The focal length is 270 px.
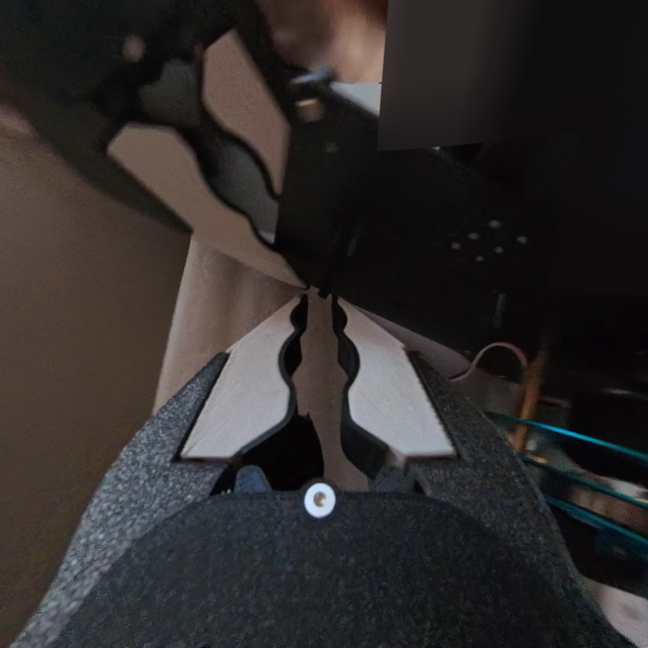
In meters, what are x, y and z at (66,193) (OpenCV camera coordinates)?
(-0.145, -0.074, 0.153)

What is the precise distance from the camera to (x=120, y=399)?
0.443 feet

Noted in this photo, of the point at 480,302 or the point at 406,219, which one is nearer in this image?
the point at 406,219

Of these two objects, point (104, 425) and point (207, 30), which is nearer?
point (207, 30)

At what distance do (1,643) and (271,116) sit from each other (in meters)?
0.227

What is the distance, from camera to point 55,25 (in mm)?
86

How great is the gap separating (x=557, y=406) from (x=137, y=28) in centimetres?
27.5

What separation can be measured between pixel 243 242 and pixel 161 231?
73mm

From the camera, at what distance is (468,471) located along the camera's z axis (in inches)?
2.37

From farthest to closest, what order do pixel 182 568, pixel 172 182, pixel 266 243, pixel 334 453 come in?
pixel 334 453 > pixel 266 243 > pixel 172 182 > pixel 182 568

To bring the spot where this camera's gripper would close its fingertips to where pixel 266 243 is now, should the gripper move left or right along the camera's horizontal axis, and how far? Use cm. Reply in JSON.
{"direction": "left", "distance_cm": 2.9}

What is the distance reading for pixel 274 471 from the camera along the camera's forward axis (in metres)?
0.148

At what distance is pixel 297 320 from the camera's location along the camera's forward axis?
0.388ft

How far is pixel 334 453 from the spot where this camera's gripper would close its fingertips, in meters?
0.093

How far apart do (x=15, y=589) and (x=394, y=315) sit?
21.1cm

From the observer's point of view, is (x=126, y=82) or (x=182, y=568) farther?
(x=126, y=82)

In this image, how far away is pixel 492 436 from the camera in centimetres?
6.8

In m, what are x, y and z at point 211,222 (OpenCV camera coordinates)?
(-0.051, -0.046, 0.124)

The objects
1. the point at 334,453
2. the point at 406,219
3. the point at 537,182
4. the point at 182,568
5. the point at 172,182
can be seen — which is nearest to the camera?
the point at 182,568

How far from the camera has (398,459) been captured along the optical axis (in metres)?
0.063

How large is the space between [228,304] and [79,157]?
0.089m

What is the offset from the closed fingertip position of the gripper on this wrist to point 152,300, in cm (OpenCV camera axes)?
(-9.7, 0.1, 0.1)

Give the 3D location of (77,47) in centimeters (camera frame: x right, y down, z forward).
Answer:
(-8.1, -9.1, 8.9)

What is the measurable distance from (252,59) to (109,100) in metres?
0.055

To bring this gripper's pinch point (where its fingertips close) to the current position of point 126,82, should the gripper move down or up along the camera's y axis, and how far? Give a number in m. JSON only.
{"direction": "up", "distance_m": 0.075}

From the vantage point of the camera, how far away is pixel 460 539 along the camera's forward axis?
0.046 meters

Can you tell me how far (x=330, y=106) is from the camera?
0.209 ft
